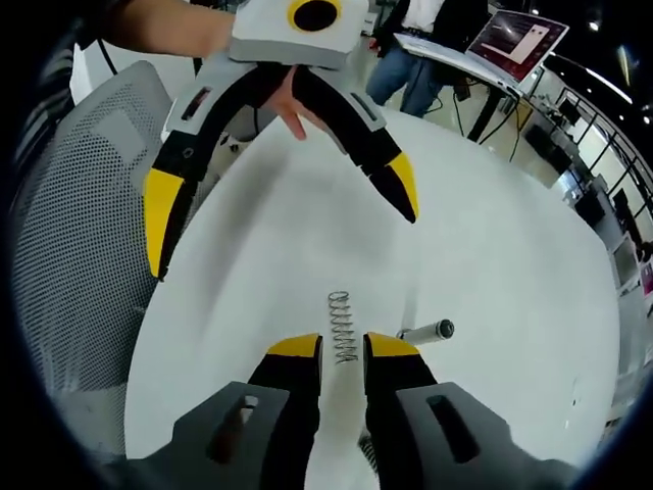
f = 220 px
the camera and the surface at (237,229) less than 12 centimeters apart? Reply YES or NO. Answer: NO
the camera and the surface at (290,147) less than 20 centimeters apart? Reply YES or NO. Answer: NO
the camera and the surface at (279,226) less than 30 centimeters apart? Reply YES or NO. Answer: YES
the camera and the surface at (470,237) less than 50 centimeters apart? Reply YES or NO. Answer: YES
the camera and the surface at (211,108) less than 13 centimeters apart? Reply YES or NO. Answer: YES
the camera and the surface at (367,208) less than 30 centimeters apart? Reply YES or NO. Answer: YES
